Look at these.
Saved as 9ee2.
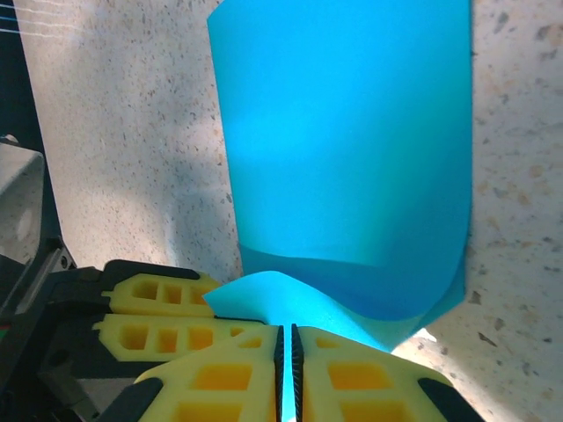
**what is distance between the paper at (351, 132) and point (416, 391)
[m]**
About 0.068 m.

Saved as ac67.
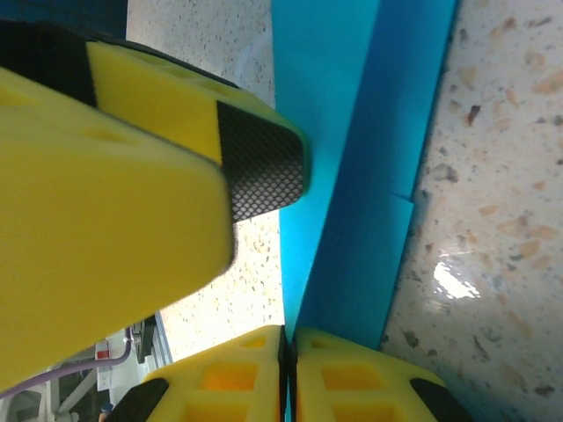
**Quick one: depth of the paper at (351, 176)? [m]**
The depth is 0.078 m.

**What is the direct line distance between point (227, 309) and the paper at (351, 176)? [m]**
I get 0.114 m.

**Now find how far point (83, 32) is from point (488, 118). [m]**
It's about 0.097 m.

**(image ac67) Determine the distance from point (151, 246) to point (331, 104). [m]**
About 0.056 m.

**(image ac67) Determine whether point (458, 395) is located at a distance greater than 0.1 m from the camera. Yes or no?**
no

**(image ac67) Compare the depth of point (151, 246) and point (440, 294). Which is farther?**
That would be point (440, 294).

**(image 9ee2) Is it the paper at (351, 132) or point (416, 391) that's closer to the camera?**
Pretty sure it's point (416, 391).

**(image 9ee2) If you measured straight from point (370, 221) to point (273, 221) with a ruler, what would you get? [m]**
Approximately 0.045 m.

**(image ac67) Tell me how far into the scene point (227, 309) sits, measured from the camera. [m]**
0.169 m or so.

